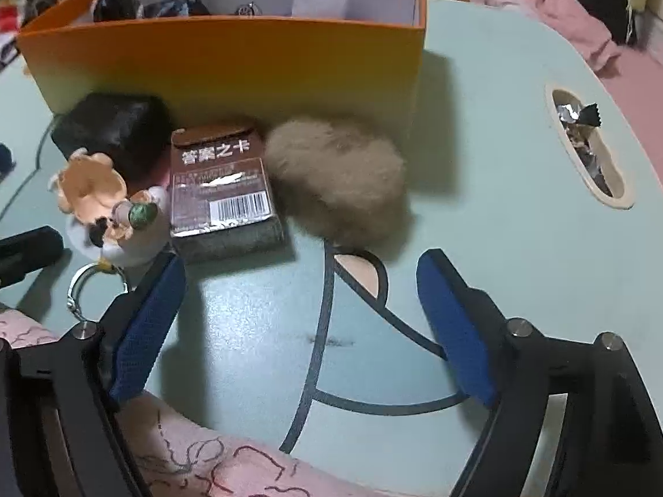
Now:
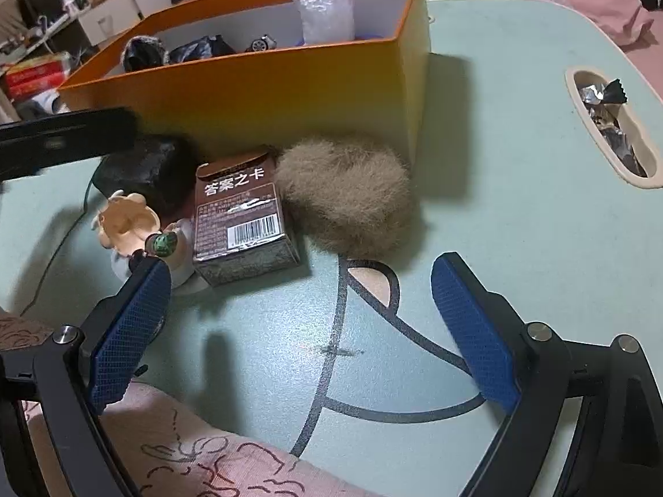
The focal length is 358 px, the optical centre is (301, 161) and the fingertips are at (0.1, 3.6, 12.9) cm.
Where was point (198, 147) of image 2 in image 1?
[173, 110]
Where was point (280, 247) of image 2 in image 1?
[268, 227]
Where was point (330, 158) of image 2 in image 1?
[327, 138]
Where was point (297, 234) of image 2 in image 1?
[282, 215]
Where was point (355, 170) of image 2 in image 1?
[353, 154]
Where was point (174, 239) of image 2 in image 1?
[154, 211]
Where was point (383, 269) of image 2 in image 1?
[371, 259]
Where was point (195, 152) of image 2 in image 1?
[170, 116]
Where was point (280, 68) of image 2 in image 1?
[270, 38]
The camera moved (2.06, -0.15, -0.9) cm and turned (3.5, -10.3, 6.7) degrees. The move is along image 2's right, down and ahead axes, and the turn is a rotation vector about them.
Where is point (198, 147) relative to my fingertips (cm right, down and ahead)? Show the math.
Match in image 1: (173, 110)
Lens distortion: too large to triangulate
Depth ≈ 17.7 cm
Right of the camera = (x − centre x) × depth / focal length = (198 − 301) × 17.7 / 358 = -5.1 cm
Down from the camera = (y − centre y) × depth / focal length = (147 − 161) × 17.7 / 358 = -0.7 cm
Offset = (right, down, depth) − fingertips = (-5.1, -0.7, 17.7) − (0.1, 3.6, 12.9) = (-5.2, -4.3, 4.8) cm
Between the fingers? no
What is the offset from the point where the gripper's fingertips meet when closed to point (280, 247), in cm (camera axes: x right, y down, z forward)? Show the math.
Match in image 1: (268, 227)
Lens distortion: small
Corrected for the turn = (268, 227) rotated by (-3.5, 10.3, -6.7) degrees = (342, 250)
Parallax in x = 342 − 280 = 62 px
Pixels from centre = 342 − 301 = 41 px
Depth = (focal length × move right − pixels from centre × move ahead) / parallax = (358 × 2.06 − 41 × (-0.9)) / 62 = (737.48 − (-36.9)) / 62 = 774.38 / 62 = 12.5 cm
Right of the camera = (x − centre x) × depth / focal length = (280 − 301) × 12.5 / 358 = -0.7 cm
Down from the camera = (y − centre y) × depth / focal length = (247 − 161) × 12.5 / 358 = 3.0 cm
Offset = (right, down, depth) − fingertips = (-0.7, 3.0, 12.5) − (0.1, 3.6, 12.9) = (-0.8, -0.6, -0.4) cm
Between the fingers? yes
